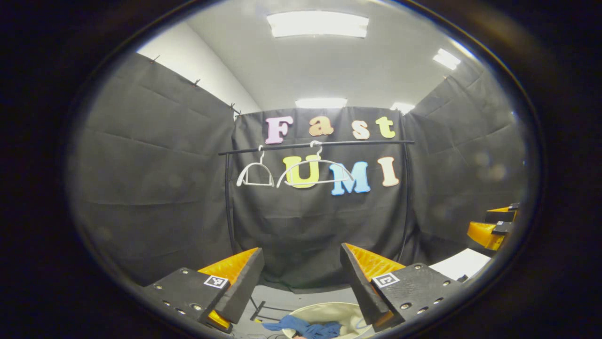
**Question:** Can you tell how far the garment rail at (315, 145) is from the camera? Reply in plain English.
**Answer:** The garment rail at (315, 145) sits about 26.9 inches away.

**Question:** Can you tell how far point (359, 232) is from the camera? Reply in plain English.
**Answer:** Point (359, 232) sits about 44.1 inches away.

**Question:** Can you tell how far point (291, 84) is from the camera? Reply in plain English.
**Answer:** Point (291, 84) sits about 99.6 inches away.

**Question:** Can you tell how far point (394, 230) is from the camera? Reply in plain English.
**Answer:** Point (394, 230) sits about 40.6 inches away.

